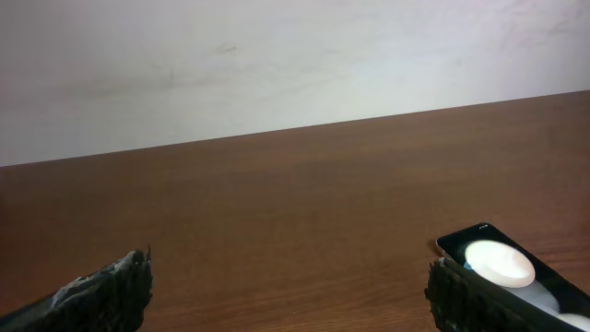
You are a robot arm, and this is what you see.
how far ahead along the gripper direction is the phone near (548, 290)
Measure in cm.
11.3 centimetres
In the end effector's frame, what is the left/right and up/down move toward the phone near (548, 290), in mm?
right by 219 millimetres, down by 138 millimetres
